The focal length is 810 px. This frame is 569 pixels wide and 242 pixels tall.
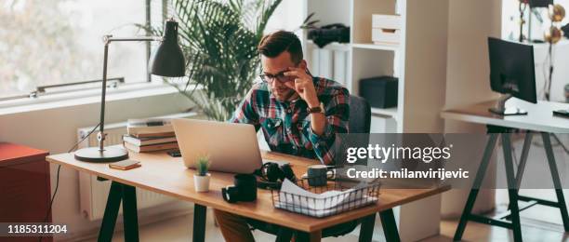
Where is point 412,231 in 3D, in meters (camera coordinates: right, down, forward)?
(0.72, 0.62, 4.59)

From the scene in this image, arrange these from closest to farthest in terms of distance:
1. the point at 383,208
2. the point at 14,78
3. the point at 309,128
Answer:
1. the point at 383,208
2. the point at 309,128
3. the point at 14,78

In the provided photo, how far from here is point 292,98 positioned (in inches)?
135

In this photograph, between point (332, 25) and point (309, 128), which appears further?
point (332, 25)

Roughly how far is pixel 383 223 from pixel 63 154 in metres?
1.43

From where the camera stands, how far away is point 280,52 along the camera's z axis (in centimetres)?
330

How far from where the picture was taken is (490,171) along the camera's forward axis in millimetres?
5164

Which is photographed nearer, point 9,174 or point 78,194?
point 9,174

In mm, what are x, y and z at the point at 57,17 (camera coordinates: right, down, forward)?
(-1265, -577, 4527)

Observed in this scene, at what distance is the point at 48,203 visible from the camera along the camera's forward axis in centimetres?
405

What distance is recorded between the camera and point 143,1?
490cm

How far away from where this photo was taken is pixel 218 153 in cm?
311

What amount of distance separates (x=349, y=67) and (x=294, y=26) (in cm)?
61

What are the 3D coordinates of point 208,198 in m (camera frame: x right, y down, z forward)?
(-0.26, 0.27, 2.81)

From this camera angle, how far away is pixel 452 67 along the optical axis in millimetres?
4723

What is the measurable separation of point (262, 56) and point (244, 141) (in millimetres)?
449

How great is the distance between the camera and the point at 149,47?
5.00 m

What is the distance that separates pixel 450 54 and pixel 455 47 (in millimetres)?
50

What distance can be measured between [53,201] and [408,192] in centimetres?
232

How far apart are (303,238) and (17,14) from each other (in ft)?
7.96

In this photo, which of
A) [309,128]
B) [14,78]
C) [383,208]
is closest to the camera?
[383,208]

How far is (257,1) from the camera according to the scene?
488cm
